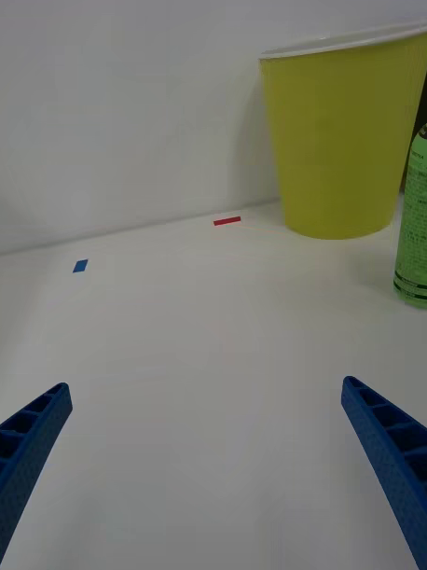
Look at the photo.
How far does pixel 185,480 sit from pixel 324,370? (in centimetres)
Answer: roughly 14.4cm
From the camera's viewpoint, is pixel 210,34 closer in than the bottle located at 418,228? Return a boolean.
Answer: false
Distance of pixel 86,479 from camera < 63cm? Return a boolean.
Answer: true
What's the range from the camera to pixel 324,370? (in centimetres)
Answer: roughly 31.2cm
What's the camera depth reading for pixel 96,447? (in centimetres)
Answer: roughly 28.2cm
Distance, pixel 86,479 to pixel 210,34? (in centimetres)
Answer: roughly 54.9cm
